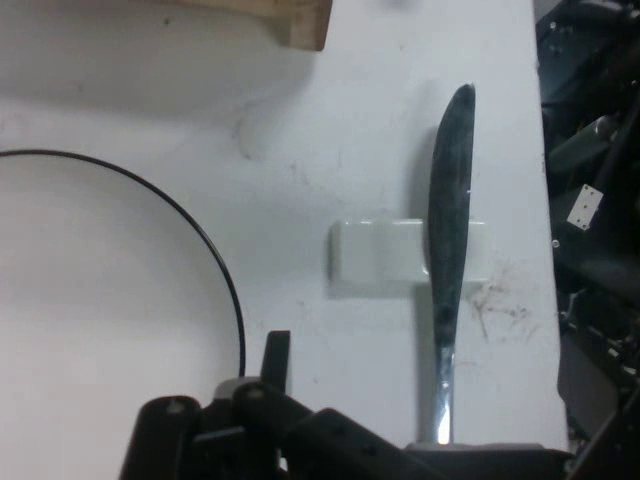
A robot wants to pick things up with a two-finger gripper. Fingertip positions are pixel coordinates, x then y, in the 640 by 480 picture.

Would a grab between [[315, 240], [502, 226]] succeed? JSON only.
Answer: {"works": true}

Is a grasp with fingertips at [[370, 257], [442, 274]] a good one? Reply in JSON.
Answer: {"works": false, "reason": "too_narrow"}

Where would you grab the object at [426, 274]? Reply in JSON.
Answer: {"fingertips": [[313, 266], [506, 267]]}

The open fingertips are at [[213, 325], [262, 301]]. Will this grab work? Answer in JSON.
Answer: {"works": true}

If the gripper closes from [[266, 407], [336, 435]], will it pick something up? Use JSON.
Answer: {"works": false, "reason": "misses"}

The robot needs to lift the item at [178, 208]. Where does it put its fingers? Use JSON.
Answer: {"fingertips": [[183, 319], [280, 268]]}

